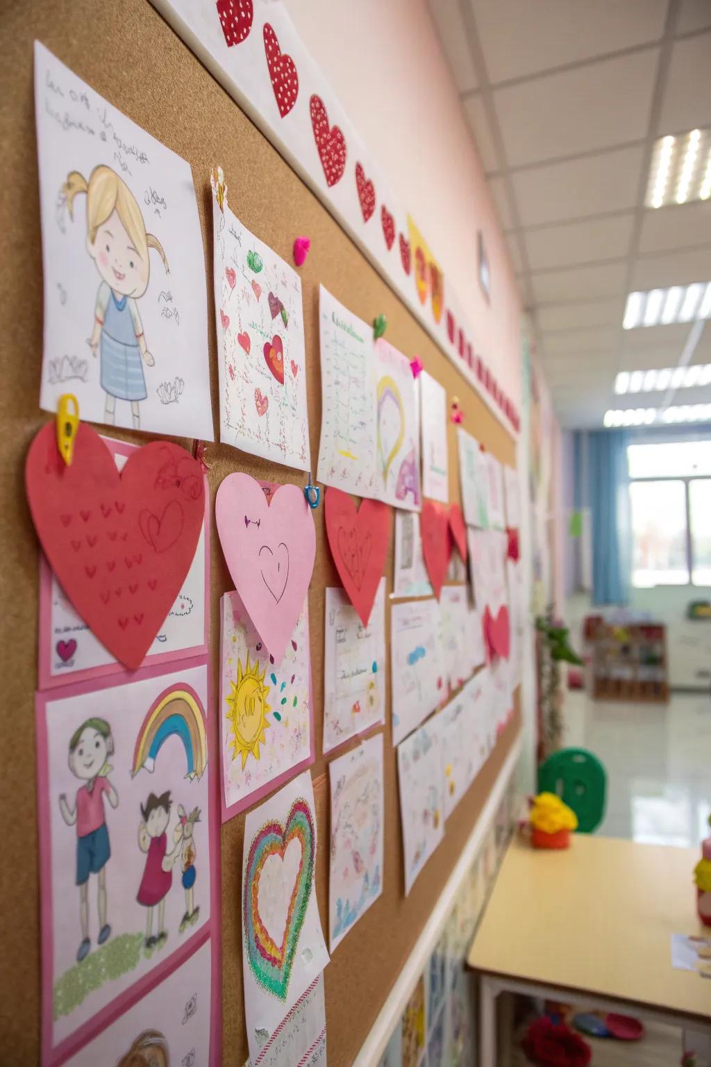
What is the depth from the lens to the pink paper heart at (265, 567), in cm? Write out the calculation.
Opposite edges: (234, 472), (282, 659)
Physical size parallel to the image plane: about 17.6 cm
Size in the image = sqrt((282 - 234)^2 + (659 - 472)^2) = 193 px
Focal length: about 630 px
Distance = focal length * physical size / size in the image = 630 * 17.6 / 193 = 57.5 cm
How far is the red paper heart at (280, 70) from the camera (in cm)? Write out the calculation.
Opposite edges: (266, 23), (289, 113)
Physical size parallel to the image plane: about 9.3 cm
Size in the image = sqrt((289 - 266)^2 + (113 - 23)^2) = 93 px
Distance = focal length * physical size / size in the image = 630 * 9.3 / 93 = 63.0 cm
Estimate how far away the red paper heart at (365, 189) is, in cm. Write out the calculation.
Opposite edges: (357, 162), (368, 220)
Physical size parallel to the image plane: about 8.1 cm
Size in the image = sqrt((368 - 357)^2 + (220 - 162)^2) = 59 px
Distance = focal length * physical size / size in the image = 630 * 8.1 / 59 = 86.5 cm
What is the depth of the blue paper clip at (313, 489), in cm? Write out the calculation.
Opposite edges: (308, 473), (318, 508)
Physical size parallel to the image plane: about 3.9 cm
Size in the image = sqrt((318 - 308)^2 + (508 - 473)^2) = 36 px
Distance = focal length * physical size / size in the image = 630 * 3.9 / 36 = 68.2 cm
